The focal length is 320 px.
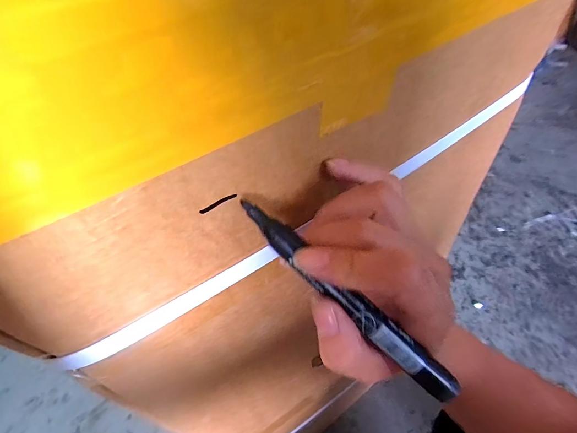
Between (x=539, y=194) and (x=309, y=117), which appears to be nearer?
(x=309, y=117)

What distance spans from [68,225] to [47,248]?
0.013 meters

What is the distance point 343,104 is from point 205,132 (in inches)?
2.91

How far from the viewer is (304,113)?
0.150 meters

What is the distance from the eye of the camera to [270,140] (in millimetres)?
148

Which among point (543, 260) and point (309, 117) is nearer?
point (309, 117)

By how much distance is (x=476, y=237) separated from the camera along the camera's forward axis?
1.097m

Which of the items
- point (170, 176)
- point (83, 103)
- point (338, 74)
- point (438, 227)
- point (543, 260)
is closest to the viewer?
point (83, 103)

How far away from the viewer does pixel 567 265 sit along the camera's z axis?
40.51 inches

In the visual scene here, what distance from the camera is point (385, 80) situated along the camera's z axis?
16.7cm

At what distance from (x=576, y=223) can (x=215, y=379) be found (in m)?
1.383

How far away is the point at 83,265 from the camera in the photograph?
0.132 m

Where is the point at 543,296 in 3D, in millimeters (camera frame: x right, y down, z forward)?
(745, 233, 935)

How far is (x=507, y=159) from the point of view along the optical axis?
1253mm

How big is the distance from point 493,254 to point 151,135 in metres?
1.205

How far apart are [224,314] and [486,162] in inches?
12.89

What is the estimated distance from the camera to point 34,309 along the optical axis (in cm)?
13.2

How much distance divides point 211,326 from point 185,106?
15.3 cm

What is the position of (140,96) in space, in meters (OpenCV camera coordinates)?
(-0.048, -0.039, 0.104)

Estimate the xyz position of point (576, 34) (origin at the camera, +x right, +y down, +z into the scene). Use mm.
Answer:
(1533, -968, 1701)

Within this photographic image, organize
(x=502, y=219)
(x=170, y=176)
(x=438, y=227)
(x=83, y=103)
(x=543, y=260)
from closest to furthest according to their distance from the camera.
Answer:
1. (x=83, y=103)
2. (x=170, y=176)
3. (x=438, y=227)
4. (x=543, y=260)
5. (x=502, y=219)

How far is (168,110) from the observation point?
0.112 m

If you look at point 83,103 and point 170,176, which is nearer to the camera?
point 83,103
